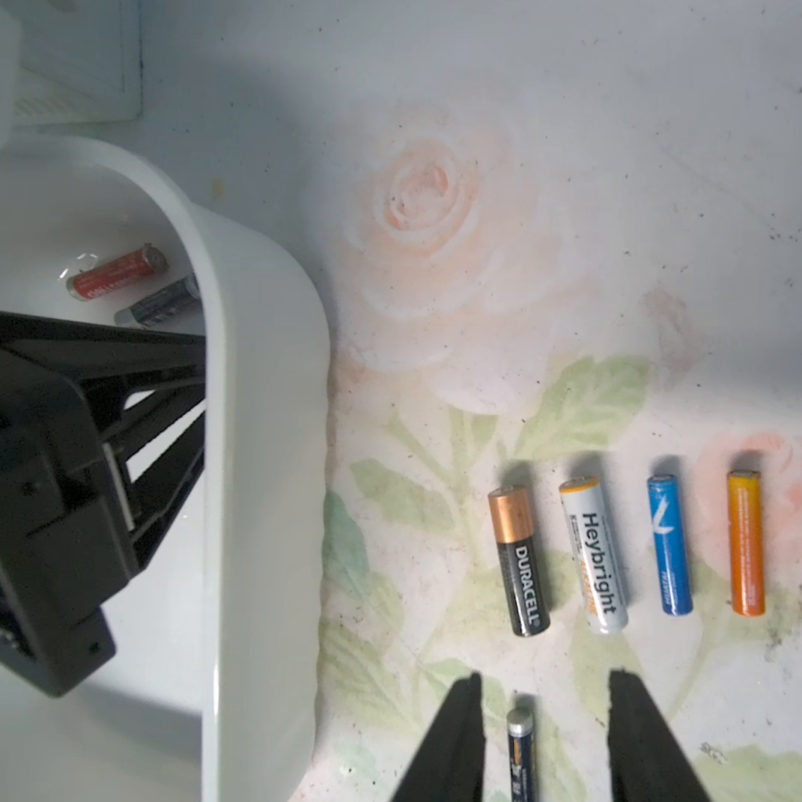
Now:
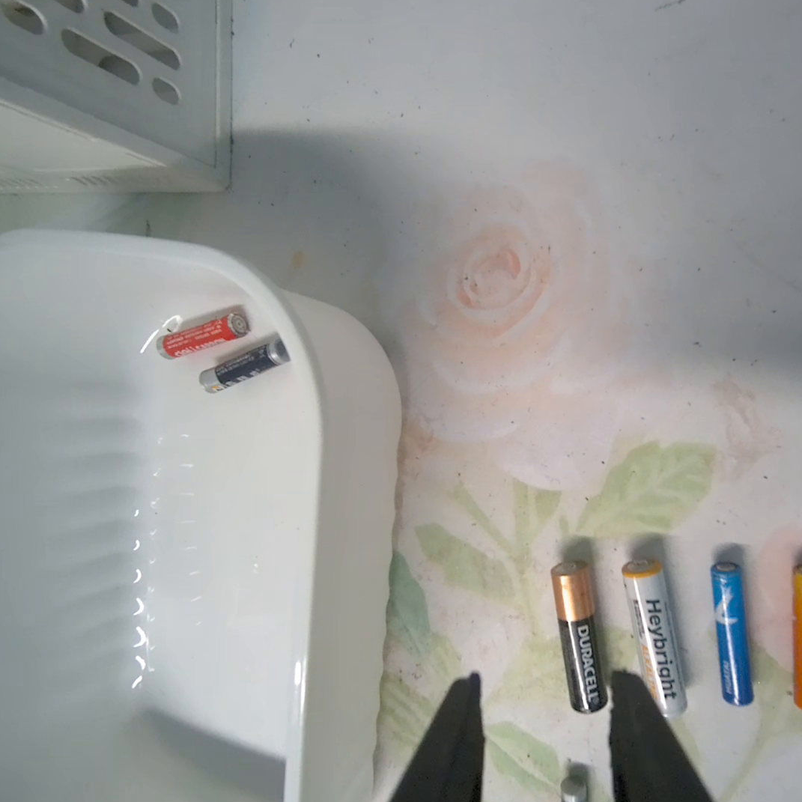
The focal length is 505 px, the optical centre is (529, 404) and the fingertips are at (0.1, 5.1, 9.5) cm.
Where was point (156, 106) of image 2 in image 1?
[52, 19]
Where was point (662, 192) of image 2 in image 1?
[587, 98]
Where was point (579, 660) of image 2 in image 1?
[519, 583]
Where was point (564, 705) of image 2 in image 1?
[507, 635]
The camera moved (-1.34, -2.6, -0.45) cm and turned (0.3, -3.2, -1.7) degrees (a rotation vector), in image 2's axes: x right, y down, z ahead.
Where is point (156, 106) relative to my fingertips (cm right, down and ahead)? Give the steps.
In image 1: (52, 19)
Lens distortion: small
Without the rotation = (52, 19) rotated by (-0.3, 3.2, 1.7) degrees = (115, 29)
Parallax in y = 29 − 106 = -77 px
Pixels from centre = 29 − 404 = -375 px
Depth = (focal length × move down − pixels from centre × move ahead) / parallax = (505 × (-2.6) − (-375) × (-0.45)) / (-77) = (-1313 − 168.75) / (-77) = -1481.75 / (-77) = 19.2 cm
Right of the camera ≈ -14.2 cm
Down from the camera ≈ -10.6 cm
Offset = (right, down, depth) − fingertips = (-14.2, -10.6, 19.2) − (0.1, 5.1, 9.5) = (-14.3, -15.7, 9.7) cm
Between the fingers? no
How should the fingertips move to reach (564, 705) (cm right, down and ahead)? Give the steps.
In image 1: (507, 635)
Lens distortion: small, but non-square pixels can throw off triangulation
Estimated depth ≈ 19.5 cm
Right of the camera ≈ 1.3 cm
Down from the camera ≈ 10.9 cm
Offset = (right, down, depth) − fingertips = (1.3, 10.9, 19.5) − (0.1, 5.1, 9.5) = (1.2, 5.8, 10.0) cm
Between the fingers? no
